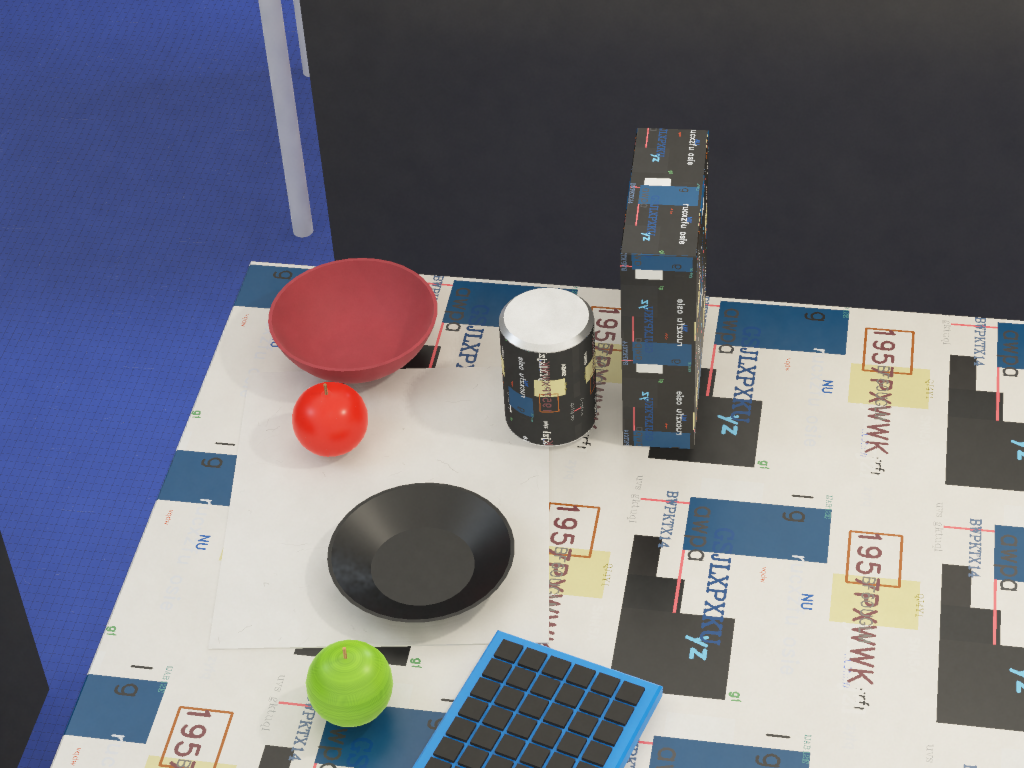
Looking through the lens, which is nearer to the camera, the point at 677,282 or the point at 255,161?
the point at 677,282

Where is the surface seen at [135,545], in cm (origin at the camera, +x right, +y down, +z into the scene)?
(-45.1, 19.3, 258.2)

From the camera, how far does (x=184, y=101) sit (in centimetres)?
323.5

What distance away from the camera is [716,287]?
7.187 ft

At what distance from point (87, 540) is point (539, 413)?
1.059 meters

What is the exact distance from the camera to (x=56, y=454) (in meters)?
2.701

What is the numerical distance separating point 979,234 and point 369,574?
78.1cm

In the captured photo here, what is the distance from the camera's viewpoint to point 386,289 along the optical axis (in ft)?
6.006

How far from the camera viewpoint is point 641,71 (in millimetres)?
2023

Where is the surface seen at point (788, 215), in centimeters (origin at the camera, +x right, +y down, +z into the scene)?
(27.1, -16.5, 211.1)

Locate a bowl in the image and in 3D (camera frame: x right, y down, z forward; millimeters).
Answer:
(353, 319), at (-135, -55, 1834)

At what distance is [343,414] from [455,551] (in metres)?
0.145

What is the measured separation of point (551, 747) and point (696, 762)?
0.332 feet

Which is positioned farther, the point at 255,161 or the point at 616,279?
the point at 255,161

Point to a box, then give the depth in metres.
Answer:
(664, 287), 1.599 metres

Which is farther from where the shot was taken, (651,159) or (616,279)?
(616,279)

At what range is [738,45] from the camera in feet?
6.511

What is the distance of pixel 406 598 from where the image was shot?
1606 mm

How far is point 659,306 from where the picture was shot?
5.289ft
